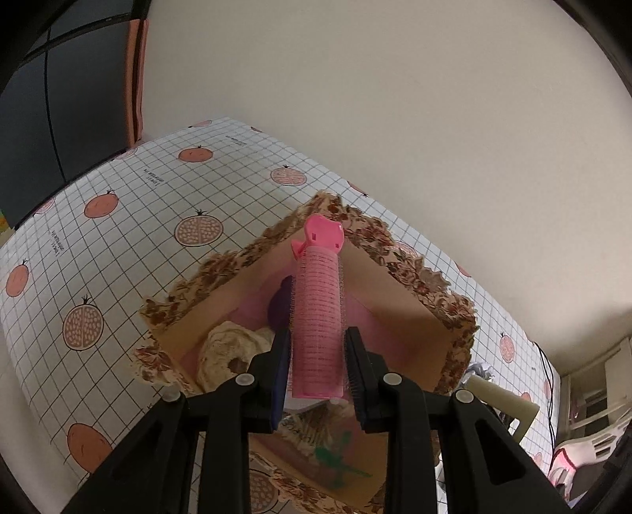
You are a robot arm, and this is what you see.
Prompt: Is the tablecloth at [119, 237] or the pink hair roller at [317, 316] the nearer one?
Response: The pink hair roller is nearer the lens.

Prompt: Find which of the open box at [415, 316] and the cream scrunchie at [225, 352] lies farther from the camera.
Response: The more distant is the open box.

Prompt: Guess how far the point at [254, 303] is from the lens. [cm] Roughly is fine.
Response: I'd say 28 cm.

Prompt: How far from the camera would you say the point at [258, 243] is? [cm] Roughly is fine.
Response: I'd estimate 20 cm.

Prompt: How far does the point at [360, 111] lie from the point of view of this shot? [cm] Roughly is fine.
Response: Approximately 44 cm.

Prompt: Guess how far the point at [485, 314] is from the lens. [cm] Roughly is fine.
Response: I'd say 41 cm.

